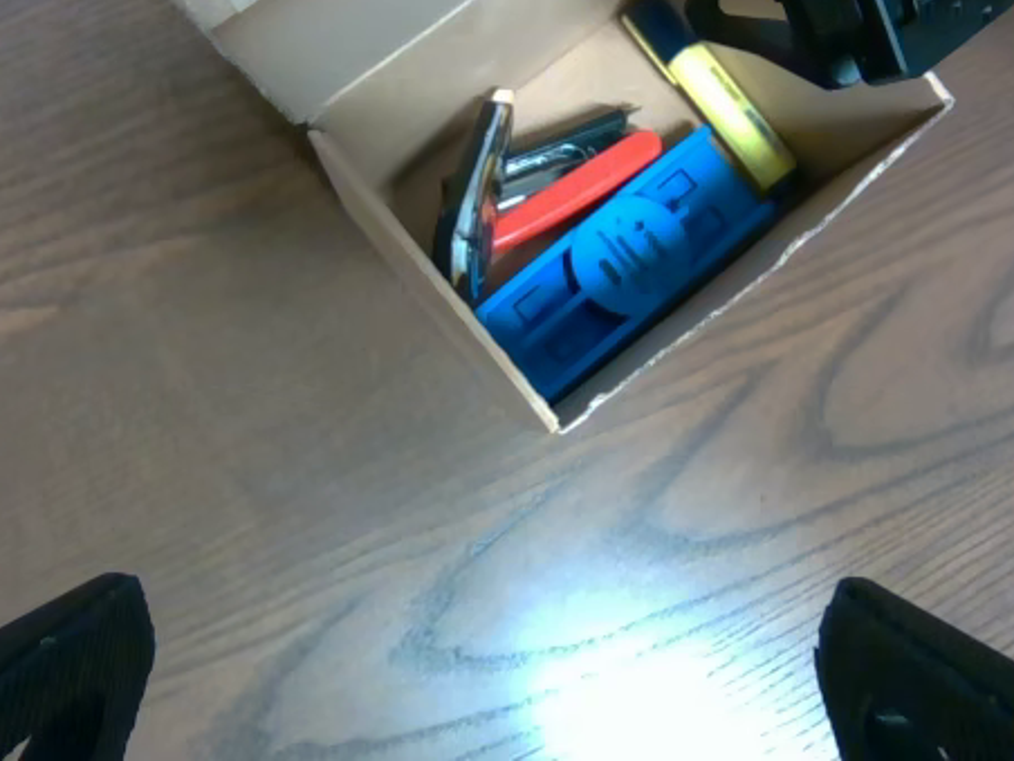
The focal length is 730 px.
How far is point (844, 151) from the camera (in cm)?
31.9
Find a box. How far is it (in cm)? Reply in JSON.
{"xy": [380, 41], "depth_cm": 25.4}
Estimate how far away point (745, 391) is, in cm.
34.9
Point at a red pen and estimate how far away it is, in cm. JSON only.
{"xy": [620, 162], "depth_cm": 33.2}
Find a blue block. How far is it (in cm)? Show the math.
Position in the image: (624, 266)
Opposite edges: (589, 218), (665, 310)
Span in the image = √((665 − 589)² + (310 − 218)²) = 119 px
Real span ≈ 5.3 cm
Depth = focal length × real span / span in the image = 730 × 5.3 / 119 = 32.5 cm
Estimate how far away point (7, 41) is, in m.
0.350
